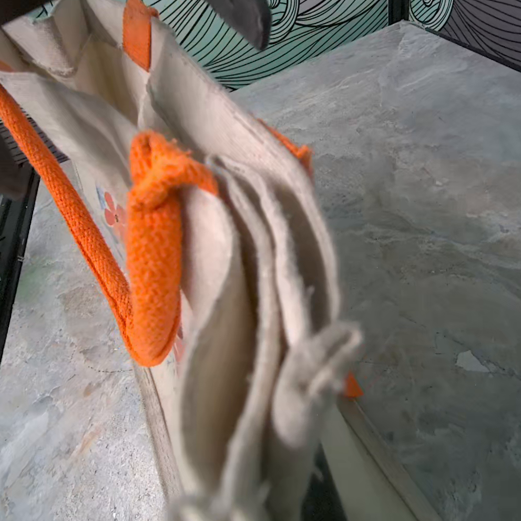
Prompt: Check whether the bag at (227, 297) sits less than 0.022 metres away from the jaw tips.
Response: no

